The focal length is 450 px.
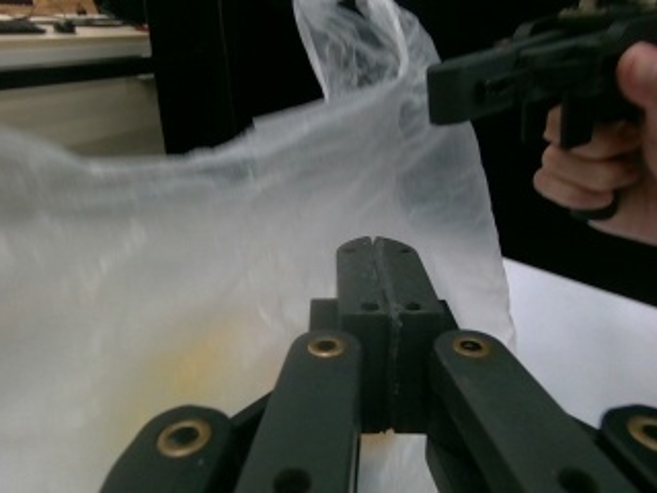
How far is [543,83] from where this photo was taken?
0.191 metres

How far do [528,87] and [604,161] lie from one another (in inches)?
2.86

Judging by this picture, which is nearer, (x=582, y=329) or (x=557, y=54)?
(x=557, y=54)

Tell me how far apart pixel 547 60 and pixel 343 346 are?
0.173 meters

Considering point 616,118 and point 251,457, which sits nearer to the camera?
point 251,457

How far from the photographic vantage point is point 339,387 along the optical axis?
0.209 ft

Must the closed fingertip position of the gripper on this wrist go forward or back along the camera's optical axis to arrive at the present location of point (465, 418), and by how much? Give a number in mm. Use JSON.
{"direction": "back", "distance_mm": 53}

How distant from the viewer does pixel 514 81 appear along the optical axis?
18.7 cm

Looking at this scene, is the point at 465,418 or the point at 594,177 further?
the point at 594,177

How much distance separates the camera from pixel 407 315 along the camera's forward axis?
80 millimetres

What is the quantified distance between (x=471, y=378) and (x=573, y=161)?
0.212m

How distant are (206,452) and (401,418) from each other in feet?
0.130

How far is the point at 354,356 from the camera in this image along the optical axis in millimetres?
71

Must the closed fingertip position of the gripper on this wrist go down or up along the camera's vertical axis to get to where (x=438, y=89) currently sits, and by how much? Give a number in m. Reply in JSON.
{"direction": "up", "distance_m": 0.073}

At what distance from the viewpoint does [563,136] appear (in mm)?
210

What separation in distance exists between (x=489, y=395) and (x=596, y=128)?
0.209 metres

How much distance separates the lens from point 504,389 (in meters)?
0.062

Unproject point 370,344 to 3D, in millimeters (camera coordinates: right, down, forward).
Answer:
(8, 18, 81)

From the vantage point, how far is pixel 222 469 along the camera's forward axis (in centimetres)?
5.5

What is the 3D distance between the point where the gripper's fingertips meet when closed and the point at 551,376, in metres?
0.342

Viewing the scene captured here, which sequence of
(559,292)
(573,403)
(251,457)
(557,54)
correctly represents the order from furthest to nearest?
(559,292) → (573,403) → (557,54) → (251,457)

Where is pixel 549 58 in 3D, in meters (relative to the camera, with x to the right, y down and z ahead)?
(0.093, -0.079, 0.187)

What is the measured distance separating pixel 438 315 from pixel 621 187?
8.87 inches

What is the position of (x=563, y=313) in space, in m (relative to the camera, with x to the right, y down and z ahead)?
(0.246, 0.070, 0.463)

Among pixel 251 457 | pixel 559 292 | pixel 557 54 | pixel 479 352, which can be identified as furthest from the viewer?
pixel 559 292

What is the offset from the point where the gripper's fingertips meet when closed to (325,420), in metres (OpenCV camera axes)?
(-0.011, 0.015, -0.056)

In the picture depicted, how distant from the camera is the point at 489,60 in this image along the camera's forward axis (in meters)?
0.183
